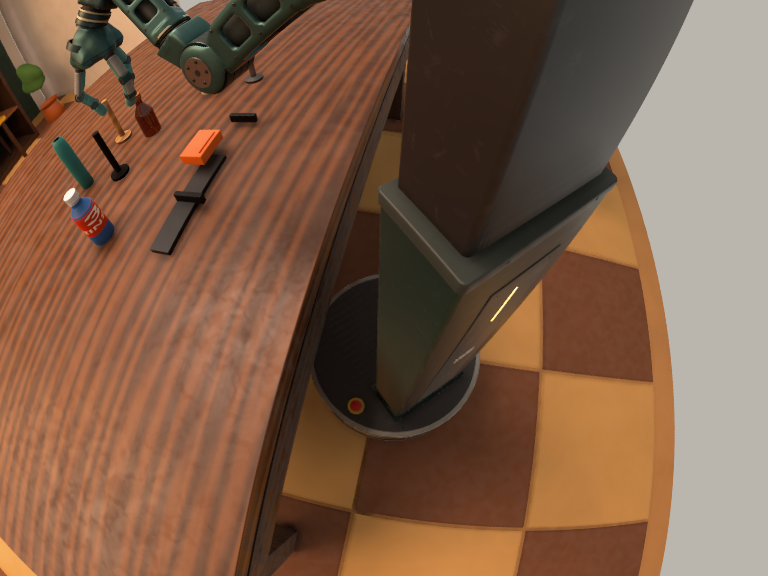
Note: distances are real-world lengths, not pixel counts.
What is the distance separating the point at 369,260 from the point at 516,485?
3.502ft

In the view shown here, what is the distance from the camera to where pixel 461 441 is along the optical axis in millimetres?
1140

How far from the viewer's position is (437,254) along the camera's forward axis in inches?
9.72

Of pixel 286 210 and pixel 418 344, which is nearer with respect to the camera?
pixel 418 344

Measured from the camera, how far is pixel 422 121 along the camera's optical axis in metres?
0.199

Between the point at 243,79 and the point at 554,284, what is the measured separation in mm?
1448

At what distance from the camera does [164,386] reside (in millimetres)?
454

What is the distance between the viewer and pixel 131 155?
2.309 feet

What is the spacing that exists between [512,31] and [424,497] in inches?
49.16

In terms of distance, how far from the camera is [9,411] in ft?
1.277

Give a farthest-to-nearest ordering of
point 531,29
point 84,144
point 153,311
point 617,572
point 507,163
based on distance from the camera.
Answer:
1. point 617,572
2. point 84,144
3. point 153,311
4. point 507,163
5. point 531,29

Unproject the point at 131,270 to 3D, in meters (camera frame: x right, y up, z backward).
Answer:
(-0.480, 0.033, -0.547)

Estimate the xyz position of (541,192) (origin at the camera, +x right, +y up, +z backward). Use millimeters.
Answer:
(114, 69, -231)

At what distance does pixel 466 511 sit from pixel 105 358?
1151 mm

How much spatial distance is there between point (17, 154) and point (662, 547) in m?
5.628

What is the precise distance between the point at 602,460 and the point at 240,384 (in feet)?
4.438

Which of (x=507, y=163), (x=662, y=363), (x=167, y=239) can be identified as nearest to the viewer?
(x=507, y=163)

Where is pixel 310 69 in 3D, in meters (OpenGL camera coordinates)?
(-0.213, 0.633, -0.865)

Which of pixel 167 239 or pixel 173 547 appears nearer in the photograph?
pixel 173 547

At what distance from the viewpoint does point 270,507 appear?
1.578ft

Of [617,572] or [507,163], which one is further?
[617,572]

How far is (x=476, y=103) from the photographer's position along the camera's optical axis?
0.504 feet

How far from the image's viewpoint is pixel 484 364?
4.181 ft
